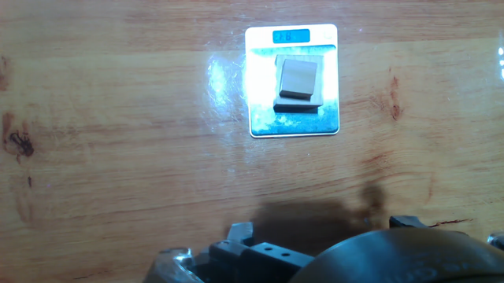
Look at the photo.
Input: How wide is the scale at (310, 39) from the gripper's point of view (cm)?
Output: 11 cm
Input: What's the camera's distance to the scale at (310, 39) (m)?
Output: 0.41 m
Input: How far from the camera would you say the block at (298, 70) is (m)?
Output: 0.33 m
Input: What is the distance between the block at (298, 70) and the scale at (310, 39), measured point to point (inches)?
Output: 4 in
